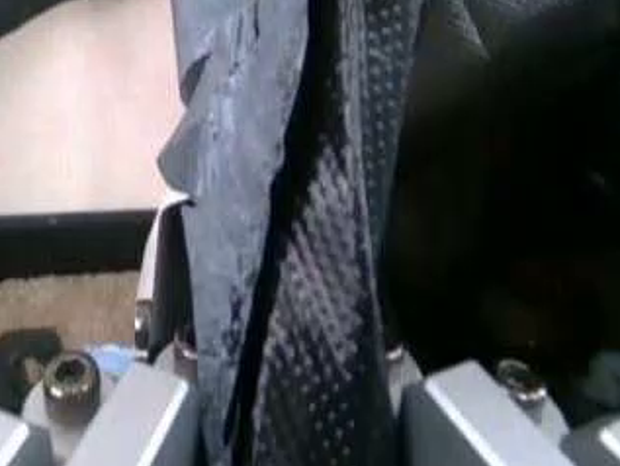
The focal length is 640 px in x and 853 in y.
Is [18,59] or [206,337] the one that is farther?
[18,59]

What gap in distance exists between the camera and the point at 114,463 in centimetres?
7.6

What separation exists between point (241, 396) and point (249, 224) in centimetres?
1.9

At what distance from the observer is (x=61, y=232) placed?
0.507 meters

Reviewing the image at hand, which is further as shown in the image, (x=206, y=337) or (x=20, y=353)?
(x=20, y=353)

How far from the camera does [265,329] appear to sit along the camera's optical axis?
0.092m

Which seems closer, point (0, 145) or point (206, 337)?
point (206, 337)

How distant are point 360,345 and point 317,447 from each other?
13 mm

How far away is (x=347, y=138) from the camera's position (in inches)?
3.53

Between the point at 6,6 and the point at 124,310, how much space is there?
246mm

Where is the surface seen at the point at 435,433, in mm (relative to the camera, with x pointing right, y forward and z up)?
(17, 92, -20)

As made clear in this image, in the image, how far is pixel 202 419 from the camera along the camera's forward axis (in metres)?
0.096

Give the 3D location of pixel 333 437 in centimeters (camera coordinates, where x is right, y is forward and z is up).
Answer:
(0.3, 9.2, -2.1)

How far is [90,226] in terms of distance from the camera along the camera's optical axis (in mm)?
518

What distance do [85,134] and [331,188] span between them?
1.397ft

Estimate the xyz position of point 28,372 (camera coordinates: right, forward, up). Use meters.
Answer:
(-0.218, 0.467, -0.083)

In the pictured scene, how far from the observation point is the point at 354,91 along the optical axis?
0.090 meters

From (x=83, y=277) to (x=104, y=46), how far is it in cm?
17.0

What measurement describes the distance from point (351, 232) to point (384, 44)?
0.066ft

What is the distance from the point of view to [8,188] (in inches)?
18.47

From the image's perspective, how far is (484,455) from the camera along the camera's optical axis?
83mm
